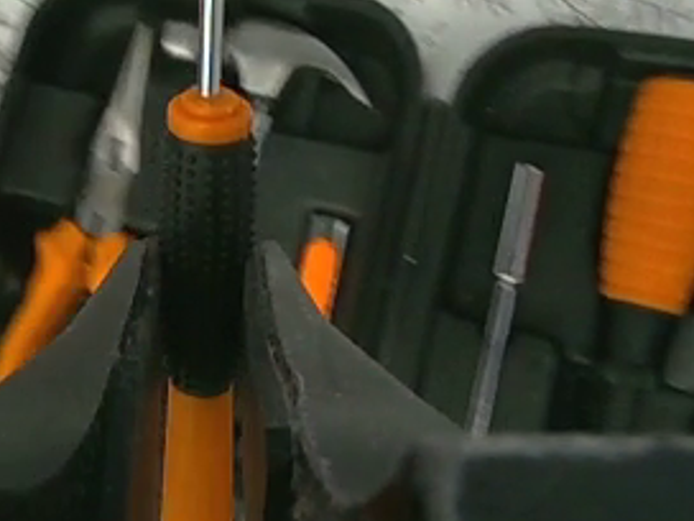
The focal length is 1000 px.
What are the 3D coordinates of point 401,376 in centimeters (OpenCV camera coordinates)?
(1.5, 3.2, 29.5)

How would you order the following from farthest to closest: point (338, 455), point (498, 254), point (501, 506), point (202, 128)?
1. point (498, 254)
2. point (202, 128)
3. point (338, 455)
4. point (501, 506)

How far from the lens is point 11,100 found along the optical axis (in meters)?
0.326

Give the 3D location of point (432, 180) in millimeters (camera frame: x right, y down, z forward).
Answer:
(24, -24, 294)

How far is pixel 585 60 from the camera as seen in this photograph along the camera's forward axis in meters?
0.296

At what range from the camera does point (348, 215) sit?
0.999 feet

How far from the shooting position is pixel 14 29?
1.199ft

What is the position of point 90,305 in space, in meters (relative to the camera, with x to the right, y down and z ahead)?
(-0.030, 0.005, 0.114)

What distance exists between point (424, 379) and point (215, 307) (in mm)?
165

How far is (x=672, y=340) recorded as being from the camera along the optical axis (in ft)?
0.947

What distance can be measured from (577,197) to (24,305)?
0.594ft

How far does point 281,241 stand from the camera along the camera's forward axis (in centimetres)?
31.0

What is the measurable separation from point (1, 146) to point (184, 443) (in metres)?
0.207

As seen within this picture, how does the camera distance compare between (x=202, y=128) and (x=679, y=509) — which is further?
(x=202, y=128)

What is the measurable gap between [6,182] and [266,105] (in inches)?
3.73

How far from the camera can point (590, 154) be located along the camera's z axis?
0.300m

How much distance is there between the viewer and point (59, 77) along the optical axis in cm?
34.0

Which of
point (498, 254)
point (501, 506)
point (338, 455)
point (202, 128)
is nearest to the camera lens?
point (501, 506)

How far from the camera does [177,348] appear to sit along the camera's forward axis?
0.472ft

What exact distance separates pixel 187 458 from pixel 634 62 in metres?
0.188

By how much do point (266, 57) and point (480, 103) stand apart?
6.9 cm

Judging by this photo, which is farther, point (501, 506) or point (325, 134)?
point (325, 134)

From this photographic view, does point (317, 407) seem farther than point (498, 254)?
No
